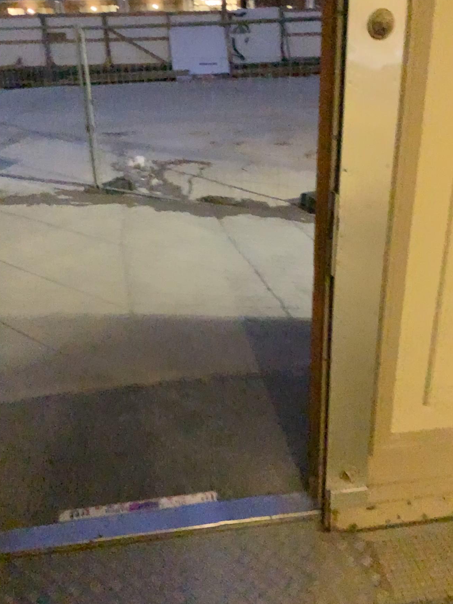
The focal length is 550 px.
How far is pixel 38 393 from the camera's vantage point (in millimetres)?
2575

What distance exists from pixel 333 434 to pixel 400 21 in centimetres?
114

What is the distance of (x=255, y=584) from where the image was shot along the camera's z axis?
65.5 inches

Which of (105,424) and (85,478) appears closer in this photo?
(85,478)

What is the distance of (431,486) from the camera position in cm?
182

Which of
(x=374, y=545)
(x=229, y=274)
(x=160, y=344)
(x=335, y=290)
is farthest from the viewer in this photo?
(x=229, y=274)

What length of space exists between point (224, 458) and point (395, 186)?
4.03ft

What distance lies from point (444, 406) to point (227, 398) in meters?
1.02

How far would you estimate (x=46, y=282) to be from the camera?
402 cm

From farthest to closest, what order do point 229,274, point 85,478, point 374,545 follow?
point 229,274 > point 85,478 > point 374,545

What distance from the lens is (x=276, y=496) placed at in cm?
191

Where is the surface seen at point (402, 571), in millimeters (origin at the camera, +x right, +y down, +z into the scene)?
(538, 823, 1696)

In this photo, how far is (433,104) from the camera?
4.25ft

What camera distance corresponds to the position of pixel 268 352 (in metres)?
2.82

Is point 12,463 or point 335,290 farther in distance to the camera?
point 12,463

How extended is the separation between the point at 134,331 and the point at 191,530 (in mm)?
1507

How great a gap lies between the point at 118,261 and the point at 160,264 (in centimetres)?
36

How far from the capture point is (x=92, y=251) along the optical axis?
4.63m

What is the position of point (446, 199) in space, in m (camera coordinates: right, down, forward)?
(0.57, -0.26, 1.41)

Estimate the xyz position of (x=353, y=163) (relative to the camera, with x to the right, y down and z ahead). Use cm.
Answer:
(31, -33, 132)

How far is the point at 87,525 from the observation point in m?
1.82

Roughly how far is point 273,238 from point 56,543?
3276 millimetres

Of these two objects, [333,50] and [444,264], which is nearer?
[333,50]
